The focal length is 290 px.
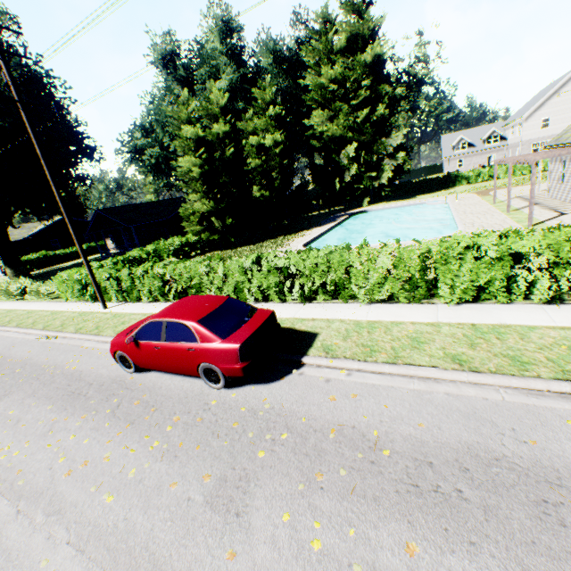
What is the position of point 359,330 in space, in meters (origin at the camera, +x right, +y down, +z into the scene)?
(1.91, 1.17, 7.41)

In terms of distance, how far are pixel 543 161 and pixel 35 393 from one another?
2075 inches

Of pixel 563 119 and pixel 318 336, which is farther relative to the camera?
pixel 563 119

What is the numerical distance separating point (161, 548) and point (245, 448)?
1.56 m

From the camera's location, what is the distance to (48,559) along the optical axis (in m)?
3.62

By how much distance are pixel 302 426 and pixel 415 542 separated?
2162mm

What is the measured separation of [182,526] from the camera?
3.70 metres

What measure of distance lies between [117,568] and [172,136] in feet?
133

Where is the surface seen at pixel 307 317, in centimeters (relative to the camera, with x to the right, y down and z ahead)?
(67, 97, 878)

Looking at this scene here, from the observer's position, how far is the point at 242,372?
19.3 ft

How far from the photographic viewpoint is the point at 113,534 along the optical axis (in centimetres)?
377

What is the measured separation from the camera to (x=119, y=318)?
40.0 feet

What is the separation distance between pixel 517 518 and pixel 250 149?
33.0m

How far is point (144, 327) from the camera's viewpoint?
6969 millimetres

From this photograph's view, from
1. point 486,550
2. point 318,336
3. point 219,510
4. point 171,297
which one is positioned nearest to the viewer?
point 486,550

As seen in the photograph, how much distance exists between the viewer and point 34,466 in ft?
17.0

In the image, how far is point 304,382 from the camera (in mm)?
6023

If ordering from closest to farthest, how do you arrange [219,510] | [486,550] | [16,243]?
[486,550]
[219,510]
[16,243]

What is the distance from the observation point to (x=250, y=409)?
18.1ft

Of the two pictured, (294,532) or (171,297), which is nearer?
(294,532)

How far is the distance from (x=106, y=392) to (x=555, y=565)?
8.25 metres

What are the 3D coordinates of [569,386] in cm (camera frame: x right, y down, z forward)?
(450, 160, 452)
